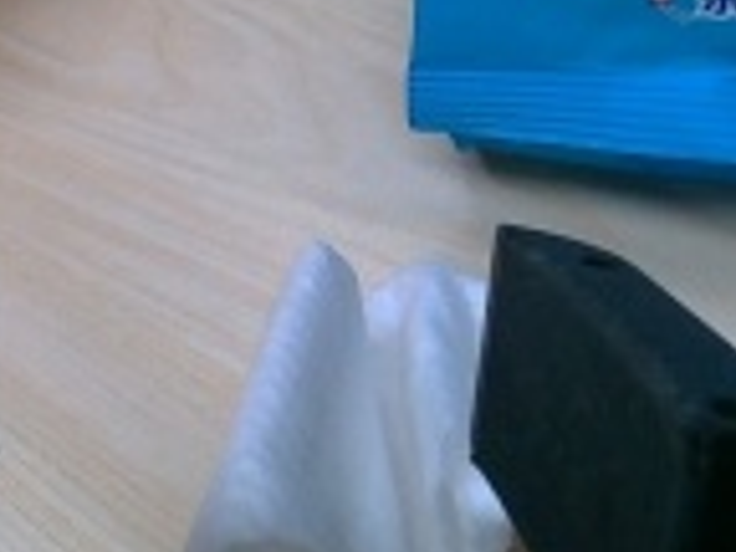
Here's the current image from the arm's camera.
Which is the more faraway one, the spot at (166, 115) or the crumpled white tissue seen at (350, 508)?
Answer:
The spot at (166, 115).
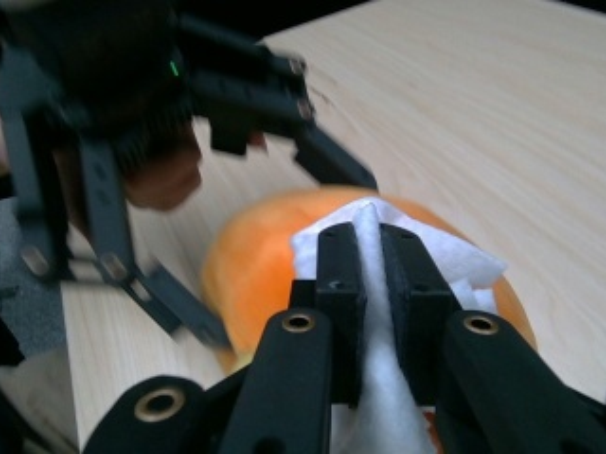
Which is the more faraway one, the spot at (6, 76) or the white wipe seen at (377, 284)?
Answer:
The spot at (6, 76).
